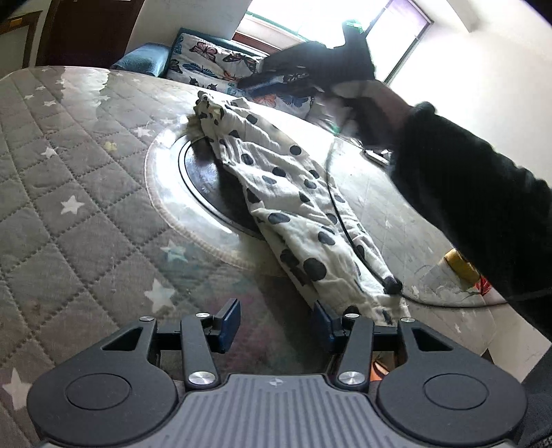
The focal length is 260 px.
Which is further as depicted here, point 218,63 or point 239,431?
point 218,63

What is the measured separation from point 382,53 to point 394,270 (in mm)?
3189

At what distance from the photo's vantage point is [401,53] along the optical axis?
2.239 metres

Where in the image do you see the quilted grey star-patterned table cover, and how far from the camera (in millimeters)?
(69, 207), 161 millimeters

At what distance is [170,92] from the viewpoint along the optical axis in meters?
0.421

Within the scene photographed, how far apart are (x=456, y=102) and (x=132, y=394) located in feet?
9.278

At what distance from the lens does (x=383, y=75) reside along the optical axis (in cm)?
247.9

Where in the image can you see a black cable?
(348, 238)

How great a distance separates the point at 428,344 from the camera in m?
0.074

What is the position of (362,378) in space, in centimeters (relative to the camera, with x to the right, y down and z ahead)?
(2.3, 3.7, 6.0)

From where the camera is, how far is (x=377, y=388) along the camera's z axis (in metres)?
0.057

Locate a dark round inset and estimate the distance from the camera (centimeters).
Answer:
[210,193], 26.2 centimeters

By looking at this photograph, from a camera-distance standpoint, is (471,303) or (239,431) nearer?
(239,431)

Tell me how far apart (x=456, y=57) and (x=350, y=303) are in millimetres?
3060

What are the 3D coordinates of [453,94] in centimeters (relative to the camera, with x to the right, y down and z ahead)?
(174.3, -146.9, 176.4)

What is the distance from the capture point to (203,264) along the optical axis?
19.7cm

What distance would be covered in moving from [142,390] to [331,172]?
48.5 centimetres

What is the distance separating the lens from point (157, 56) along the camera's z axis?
3.272 feet

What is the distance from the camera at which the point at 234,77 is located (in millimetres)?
1486

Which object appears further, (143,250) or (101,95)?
(101,95)
